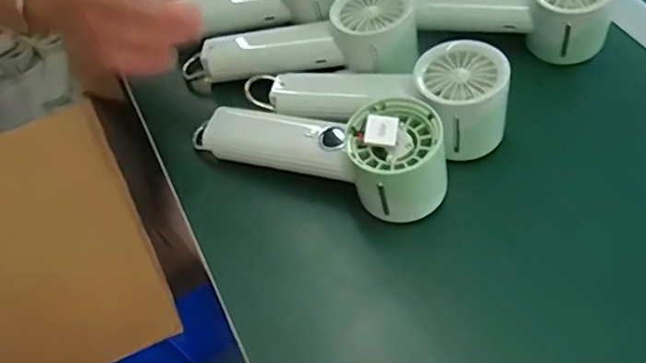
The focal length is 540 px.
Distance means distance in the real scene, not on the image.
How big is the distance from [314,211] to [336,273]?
49 mm

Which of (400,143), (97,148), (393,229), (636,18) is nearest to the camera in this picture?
(400,143)

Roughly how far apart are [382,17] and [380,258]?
179 mm

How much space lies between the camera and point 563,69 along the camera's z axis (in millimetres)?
436

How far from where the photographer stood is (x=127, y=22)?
1.189ft

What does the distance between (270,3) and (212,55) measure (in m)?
0.07

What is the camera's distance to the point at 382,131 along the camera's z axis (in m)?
0.34

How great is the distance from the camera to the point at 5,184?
496mm

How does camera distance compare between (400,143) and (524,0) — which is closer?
(400,143)

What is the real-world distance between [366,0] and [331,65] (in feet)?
0.18

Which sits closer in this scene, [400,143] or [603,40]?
[400,143]

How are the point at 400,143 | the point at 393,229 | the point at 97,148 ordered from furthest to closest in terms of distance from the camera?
the point at 97,148, the point at 393,229, the point at 400,143

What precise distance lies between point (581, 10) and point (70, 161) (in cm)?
44.7

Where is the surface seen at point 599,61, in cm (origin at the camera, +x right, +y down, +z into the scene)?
(22.6, -9.8, 43.7)

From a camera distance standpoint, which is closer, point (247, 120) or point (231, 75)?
point (247, 120)

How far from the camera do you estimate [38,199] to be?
1.693 feet

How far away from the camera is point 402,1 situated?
0.41 meters

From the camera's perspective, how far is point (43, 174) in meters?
0.50

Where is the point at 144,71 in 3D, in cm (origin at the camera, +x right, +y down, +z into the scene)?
(-13.1, -8.1, 40.2)

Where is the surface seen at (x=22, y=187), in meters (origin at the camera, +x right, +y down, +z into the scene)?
(-0.276, 0.006, 0.504)

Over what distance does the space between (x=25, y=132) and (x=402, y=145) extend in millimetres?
325

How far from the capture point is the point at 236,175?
16.79 inches

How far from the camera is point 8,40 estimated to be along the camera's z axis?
2.872ft
